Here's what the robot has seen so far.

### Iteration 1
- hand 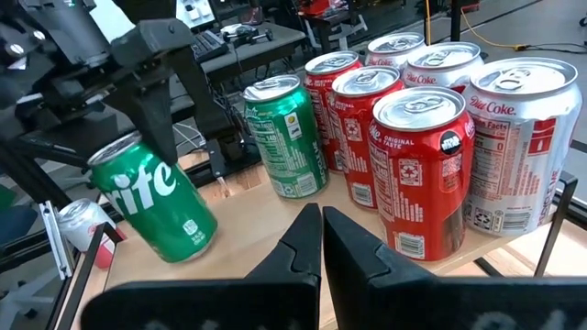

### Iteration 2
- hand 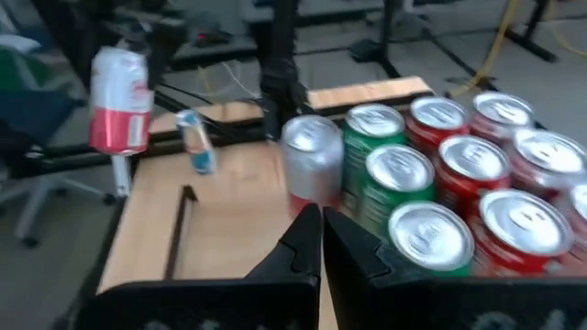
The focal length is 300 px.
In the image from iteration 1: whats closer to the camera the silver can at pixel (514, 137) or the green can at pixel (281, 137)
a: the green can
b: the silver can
b
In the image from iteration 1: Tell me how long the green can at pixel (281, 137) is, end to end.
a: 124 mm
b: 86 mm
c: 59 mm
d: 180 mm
a
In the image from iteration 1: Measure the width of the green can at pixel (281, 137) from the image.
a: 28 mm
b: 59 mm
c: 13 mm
b
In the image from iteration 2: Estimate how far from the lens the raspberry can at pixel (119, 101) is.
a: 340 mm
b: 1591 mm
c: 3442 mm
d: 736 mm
a
